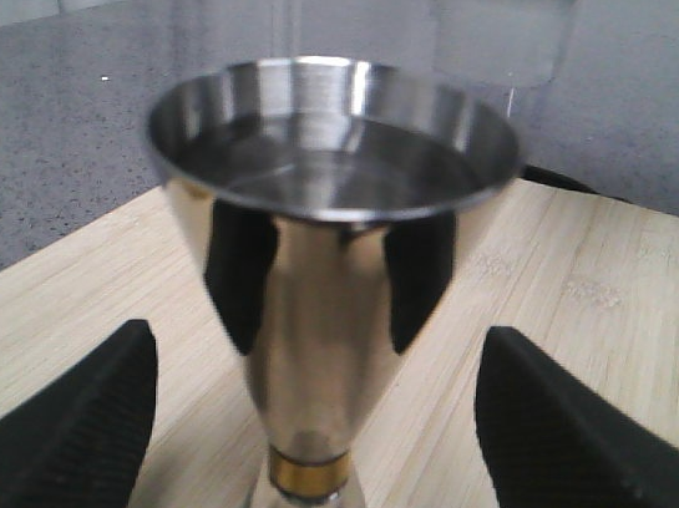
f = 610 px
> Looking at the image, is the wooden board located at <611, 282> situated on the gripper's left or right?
With respect to the fingers, the wooden board located at <611, 282> is located on the right.
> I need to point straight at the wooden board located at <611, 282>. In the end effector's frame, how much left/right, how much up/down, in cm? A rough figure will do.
To center the wooden board located at <611, 282> on the tool axis, the gripper moves 12 cm right and 5 cm down.
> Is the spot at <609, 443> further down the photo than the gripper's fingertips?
Yes.
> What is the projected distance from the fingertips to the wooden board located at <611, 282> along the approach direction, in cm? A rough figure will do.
Moving straight along its axis, the tool tip reaches the level of the wooden board located at <611, 282> after 12 cm.
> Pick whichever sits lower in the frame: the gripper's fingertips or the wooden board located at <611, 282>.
The gripper's fingertips are lower in the frame.
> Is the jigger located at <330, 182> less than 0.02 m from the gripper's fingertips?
no
